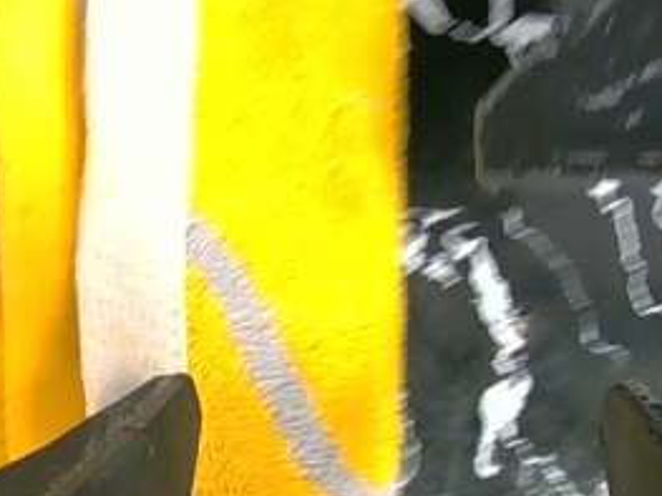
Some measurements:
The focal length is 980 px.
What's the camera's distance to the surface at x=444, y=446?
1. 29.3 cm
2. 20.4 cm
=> 2. 20.4 cm
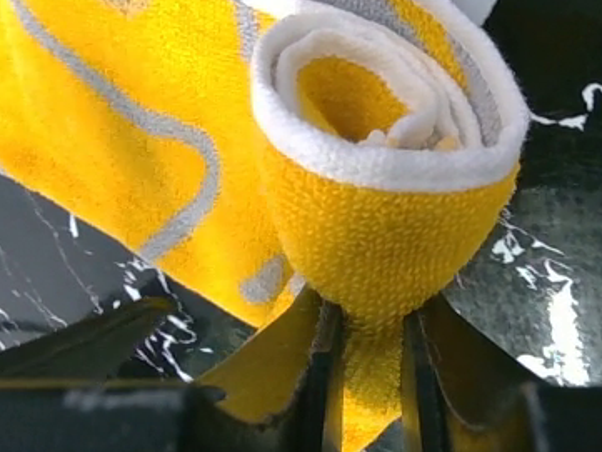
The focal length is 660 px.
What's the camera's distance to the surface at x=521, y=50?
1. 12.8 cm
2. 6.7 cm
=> 1. 12.8 cm
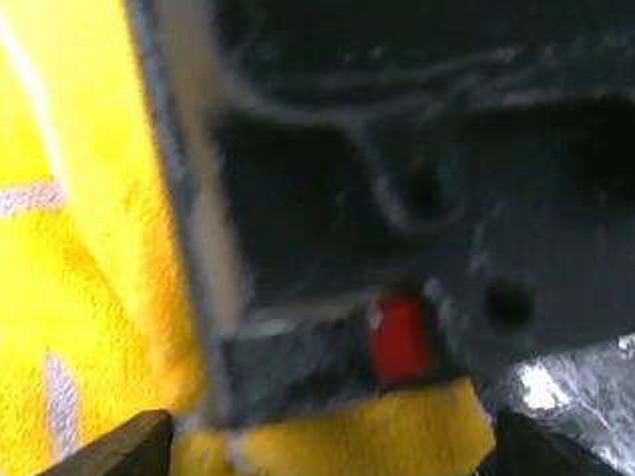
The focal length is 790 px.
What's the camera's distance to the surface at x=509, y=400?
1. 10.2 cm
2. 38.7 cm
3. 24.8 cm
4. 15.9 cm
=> 4. 15.9 cm
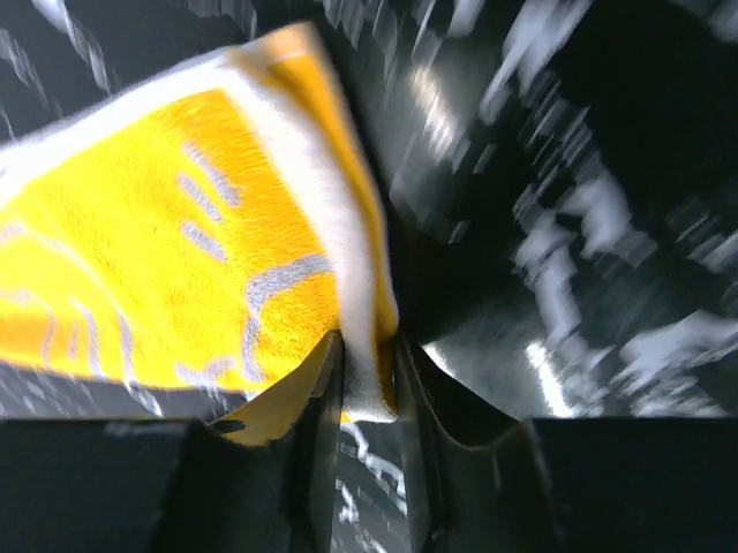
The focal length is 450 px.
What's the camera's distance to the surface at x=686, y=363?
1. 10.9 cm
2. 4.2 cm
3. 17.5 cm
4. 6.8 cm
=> 1. 10.9 cm
